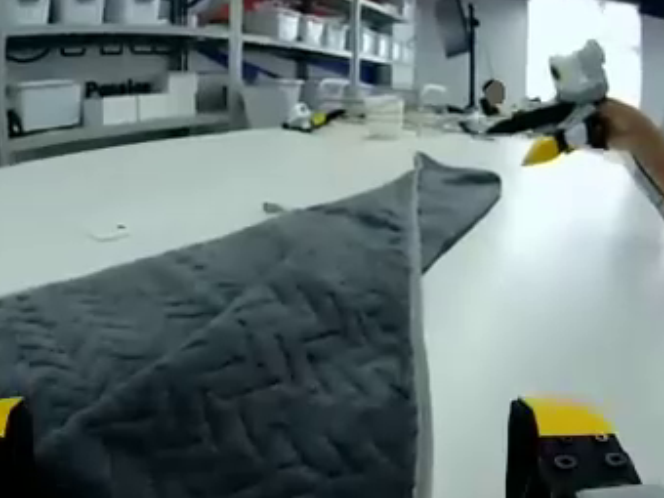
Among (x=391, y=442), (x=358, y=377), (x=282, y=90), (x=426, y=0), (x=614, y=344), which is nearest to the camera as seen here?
(x=391, y=442)

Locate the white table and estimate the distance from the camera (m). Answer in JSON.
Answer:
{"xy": [592, 325], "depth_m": 0.270}

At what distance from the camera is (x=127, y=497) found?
0.368 feet

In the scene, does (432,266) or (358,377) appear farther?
(432,266)

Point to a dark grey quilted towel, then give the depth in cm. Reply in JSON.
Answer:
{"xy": [221, 344], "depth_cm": 19.8}

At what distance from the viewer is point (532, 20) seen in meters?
4.707

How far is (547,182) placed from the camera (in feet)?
2.580

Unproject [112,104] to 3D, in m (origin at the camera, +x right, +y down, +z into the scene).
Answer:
(-1.178, -0.788, 1.930)

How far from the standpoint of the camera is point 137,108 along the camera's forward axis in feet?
6.870

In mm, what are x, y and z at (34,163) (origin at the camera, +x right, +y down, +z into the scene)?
(-647, -185, 725)

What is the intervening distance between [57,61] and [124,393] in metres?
2.723

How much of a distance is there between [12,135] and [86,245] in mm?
2032

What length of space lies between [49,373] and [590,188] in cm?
96.1

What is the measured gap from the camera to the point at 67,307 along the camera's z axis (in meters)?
0.231

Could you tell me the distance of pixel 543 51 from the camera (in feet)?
15.613

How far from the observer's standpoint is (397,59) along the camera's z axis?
4397mm

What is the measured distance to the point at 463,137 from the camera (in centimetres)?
152.1

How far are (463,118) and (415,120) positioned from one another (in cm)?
49.3

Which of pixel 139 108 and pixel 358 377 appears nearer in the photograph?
pixel 358 377
